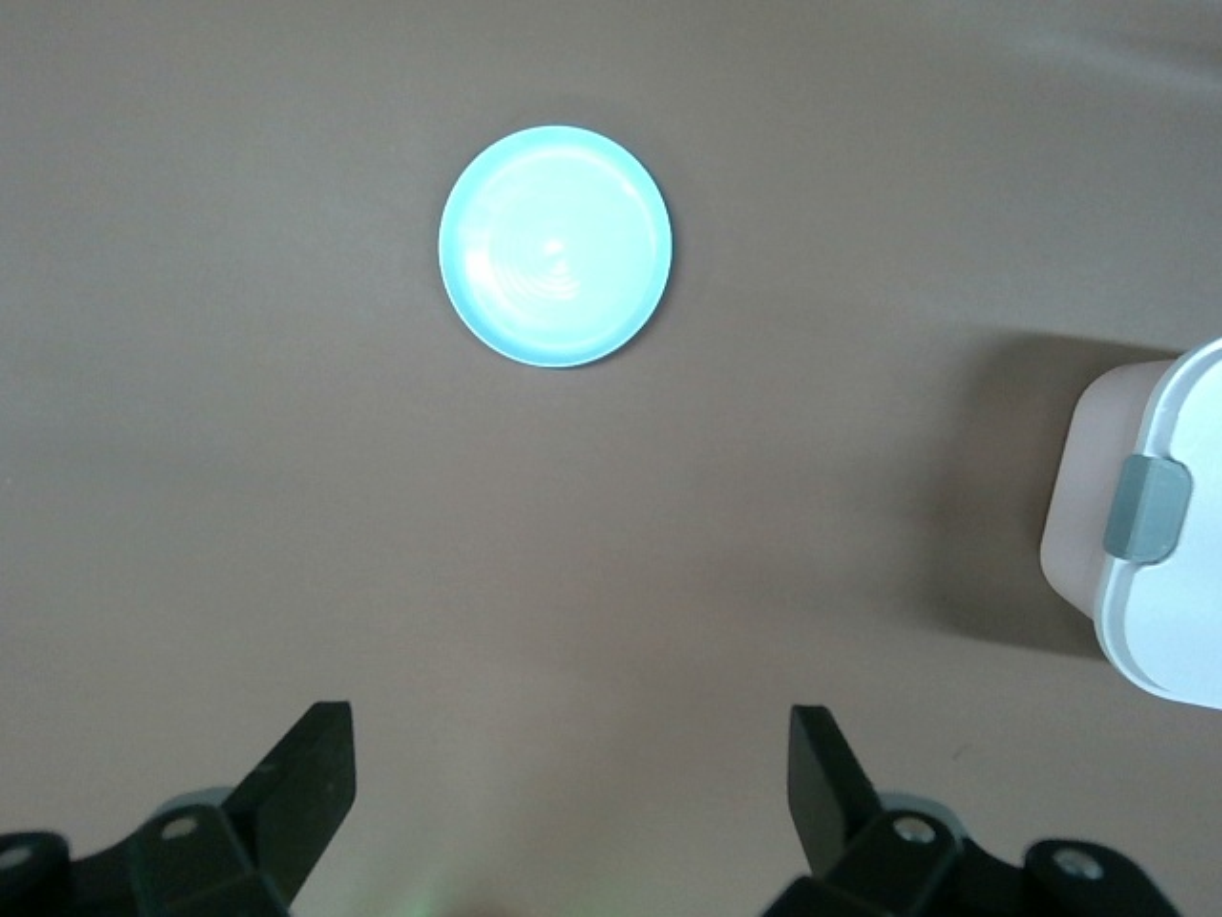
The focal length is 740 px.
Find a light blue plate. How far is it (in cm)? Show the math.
Pixel: (554, 243)
Edge pixels: (555, 127), (555, 365)
Apparent span = 365 - 127 = 238 px
Physical span ~ 18.5 cm
Distance = focal length * physical span / apparent span = 740 * 18.5 / 238 = 57.5 cm
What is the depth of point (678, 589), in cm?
63.7
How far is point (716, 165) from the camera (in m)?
0.584
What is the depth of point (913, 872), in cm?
9.6
